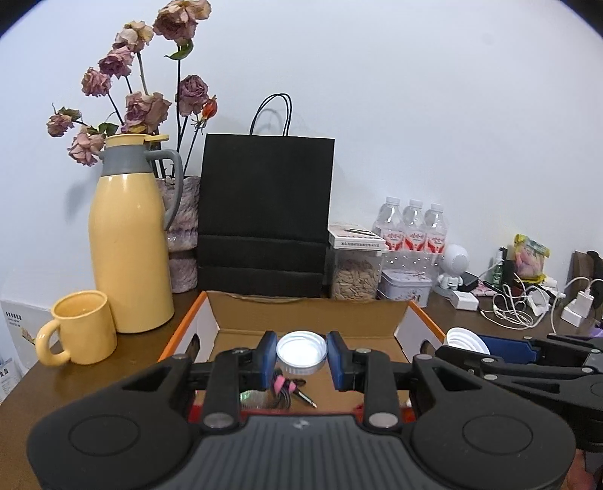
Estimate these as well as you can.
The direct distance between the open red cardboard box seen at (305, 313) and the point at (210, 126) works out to 47cm.
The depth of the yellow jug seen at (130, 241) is 36cm.
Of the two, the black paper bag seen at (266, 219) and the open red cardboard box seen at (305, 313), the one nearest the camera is the open red cardboard box.
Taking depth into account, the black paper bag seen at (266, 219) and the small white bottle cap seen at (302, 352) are 42cm apart.
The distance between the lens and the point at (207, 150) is 48cm.
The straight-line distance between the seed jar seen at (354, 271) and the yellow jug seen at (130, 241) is 42cm.
